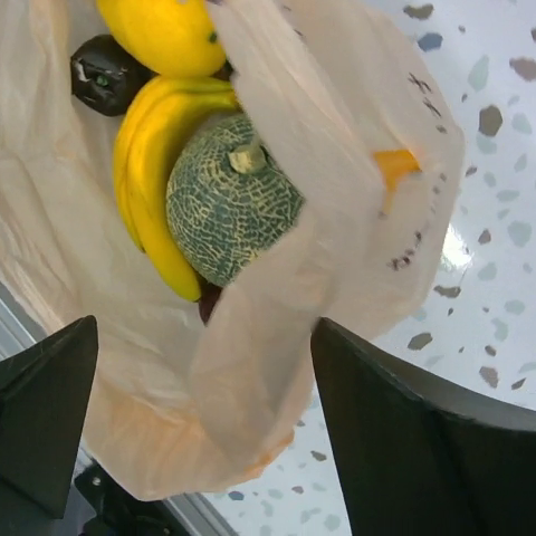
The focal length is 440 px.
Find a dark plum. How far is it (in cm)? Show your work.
Location: (101, 73)
Endpoints: (76, 51), (131, 100)
Size in pixels = √((131 - 76)² + (100 - 51)²) = 74 px
Actual size ≈ 4.8 cm
Depth = focal length × actual size / size in pixels = 440 × 4.8 / 74 = 28.5 cm
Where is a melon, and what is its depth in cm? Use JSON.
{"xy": [228, 201], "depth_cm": 25.4}
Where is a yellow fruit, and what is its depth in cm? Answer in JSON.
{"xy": [164, 28], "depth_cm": 25.6}
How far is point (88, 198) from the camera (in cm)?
33.4
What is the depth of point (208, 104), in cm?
29.5
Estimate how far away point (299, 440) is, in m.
0.415
